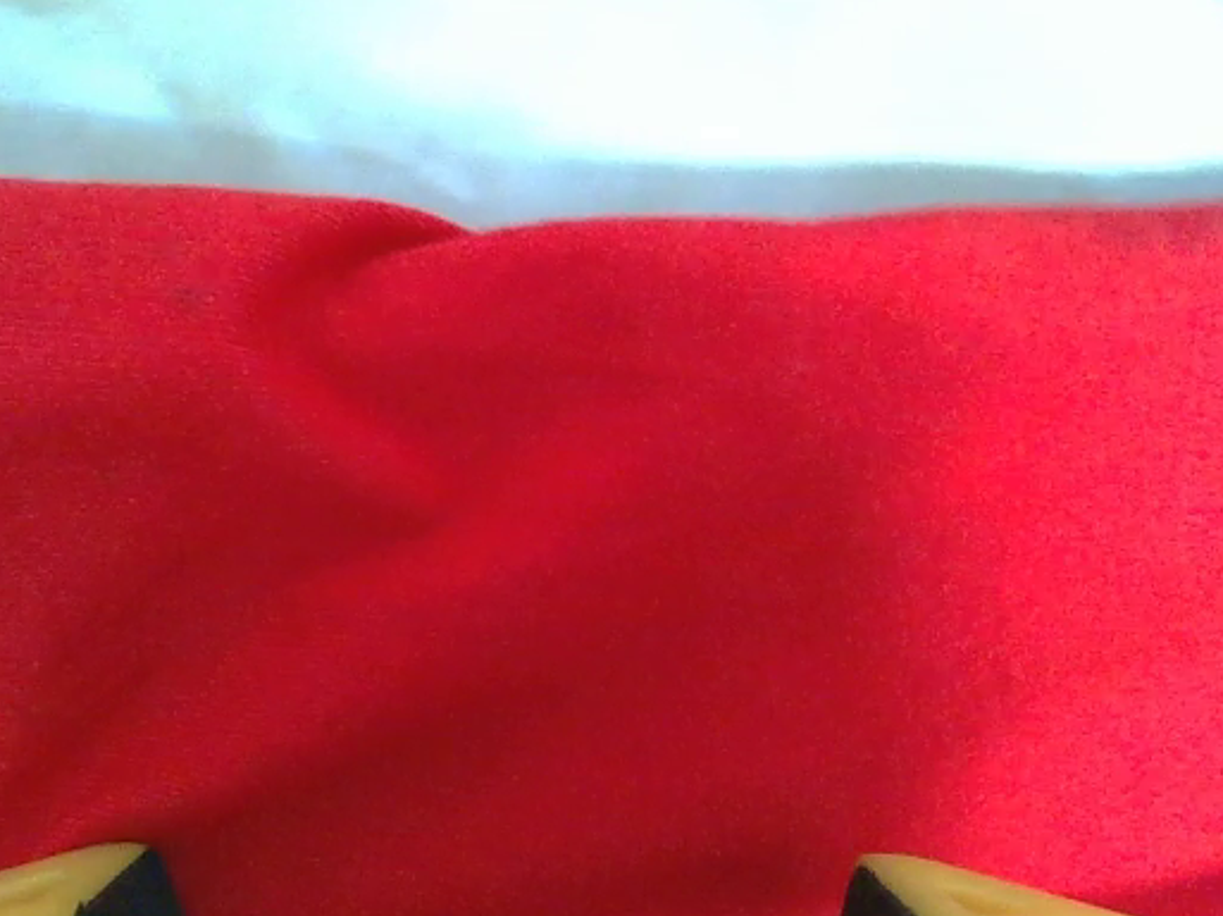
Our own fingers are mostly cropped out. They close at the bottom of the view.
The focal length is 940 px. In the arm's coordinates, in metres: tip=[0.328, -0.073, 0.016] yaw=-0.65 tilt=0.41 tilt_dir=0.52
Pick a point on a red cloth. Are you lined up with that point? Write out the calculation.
Red cloth: at (506, 599)
Going straight down, the gripper lands at: (496, 879)
Error right in the image ~ 0.000 m
Error up in the image ~ 0.029 m
Image right, in the arm's axes = (cos(yaw), sin(yaw)) = (cos(-0.65), sin(-0.65)) = (0.796, -0.605)
Image up, in the arm's axes = (-sin(yaw), cos(yaw)) = (0.605, 0.796)
Move = error right * image right + error up * image up = 0.000 * (0.796, -0.605) + 0.029 * (0.605, 0.796) = (0.018, 0.023) m
New position = tip + move = (0.328, -0.073) + (0.018, 0.023) = (0.346, -0.050) m
Distance to move = sqrt(0.018**2 + 0.023**2) = 0.029 m
Lined up (within 0.02 m)? 0.029 >= 0.02, so no
